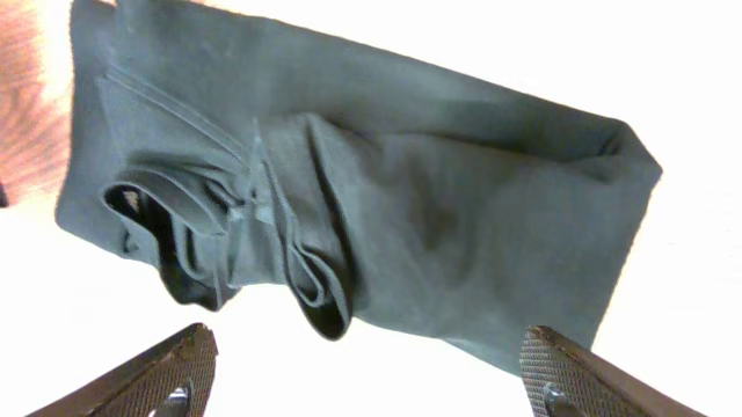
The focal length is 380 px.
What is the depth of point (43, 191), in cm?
36.3
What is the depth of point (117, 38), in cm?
19.9
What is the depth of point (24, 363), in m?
0.48
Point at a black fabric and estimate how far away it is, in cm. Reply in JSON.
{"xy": [299, 161], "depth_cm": 17.6}
